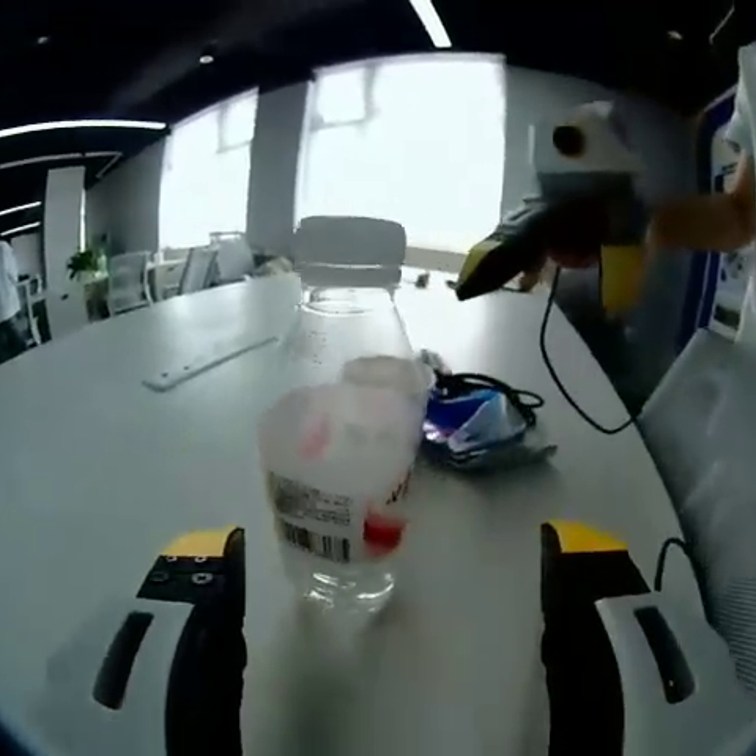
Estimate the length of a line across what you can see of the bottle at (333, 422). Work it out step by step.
True span ≈ 4.8 cm
Opposite edges: (267, 411), (419, 437)
Span in the image = √((419 - 267)² + (437 - 411)²) = 154 px
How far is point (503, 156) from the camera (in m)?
1.864
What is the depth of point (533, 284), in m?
1.646
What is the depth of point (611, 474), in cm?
25.8
